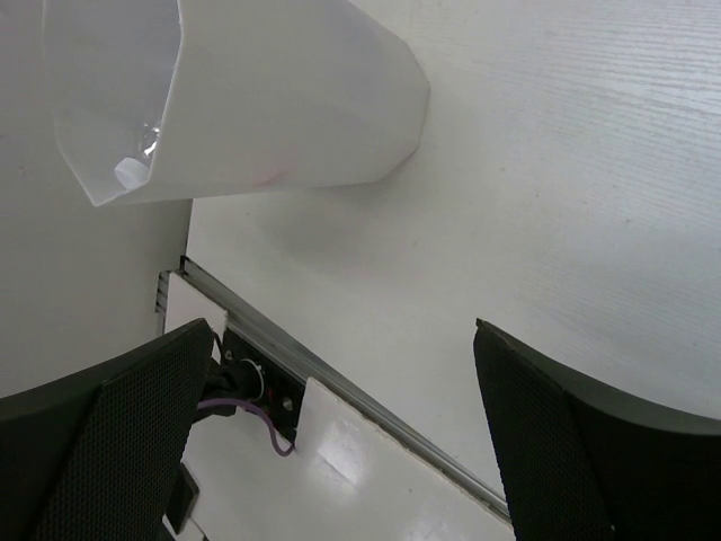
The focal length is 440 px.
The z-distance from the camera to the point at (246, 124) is 27.9 cm.
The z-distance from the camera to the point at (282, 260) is 63.2 cm.
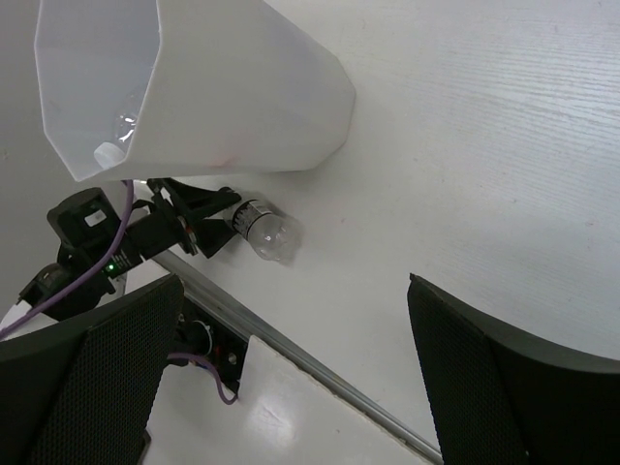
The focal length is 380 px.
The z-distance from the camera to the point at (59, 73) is 36.8 cm.
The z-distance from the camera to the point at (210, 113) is 29.3 cm.
